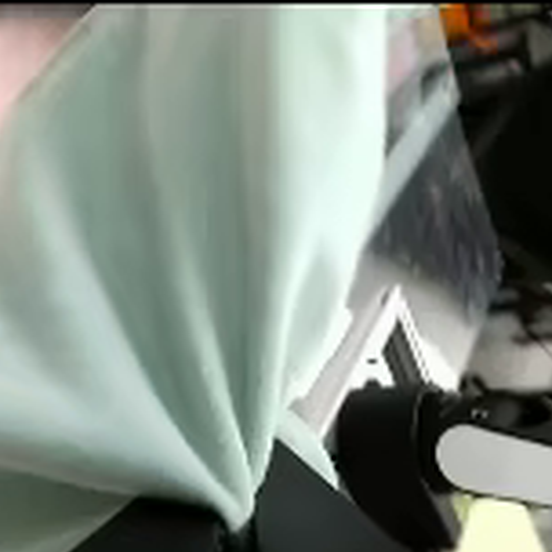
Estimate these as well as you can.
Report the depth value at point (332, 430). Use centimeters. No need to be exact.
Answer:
~71 cm
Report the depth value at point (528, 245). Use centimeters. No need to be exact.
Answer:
~164 cm
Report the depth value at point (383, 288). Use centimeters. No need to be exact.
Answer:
~86 cm
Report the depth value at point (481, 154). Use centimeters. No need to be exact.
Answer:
~165 cm
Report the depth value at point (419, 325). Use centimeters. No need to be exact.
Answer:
~93 cm
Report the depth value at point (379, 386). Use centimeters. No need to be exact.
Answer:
~74 cm
